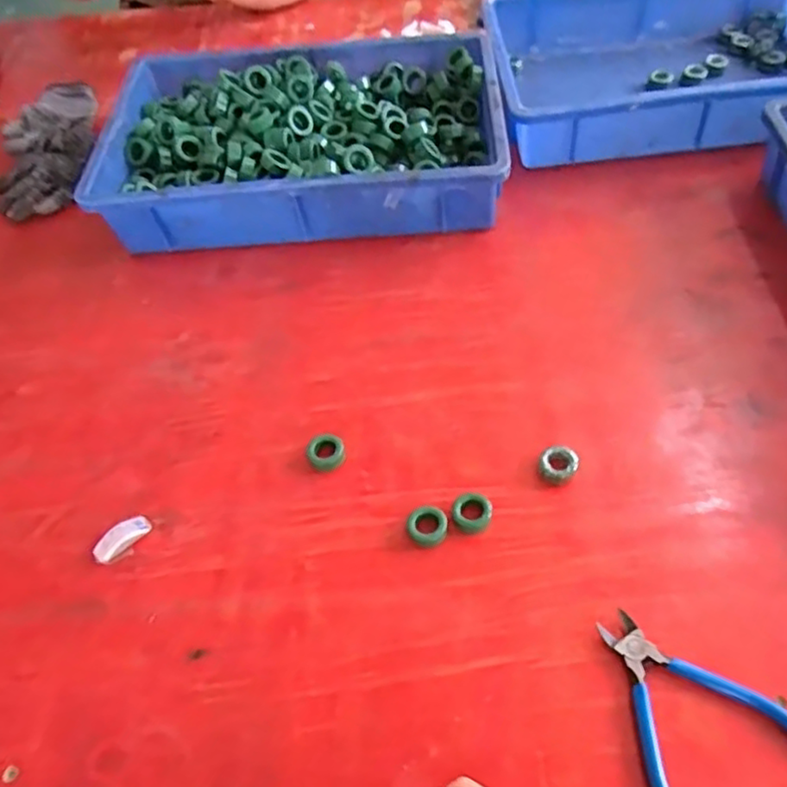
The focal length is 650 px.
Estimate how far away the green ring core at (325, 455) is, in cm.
55.0
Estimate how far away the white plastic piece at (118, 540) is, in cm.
51.4
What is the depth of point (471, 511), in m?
0.506
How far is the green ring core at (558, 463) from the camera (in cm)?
53.4
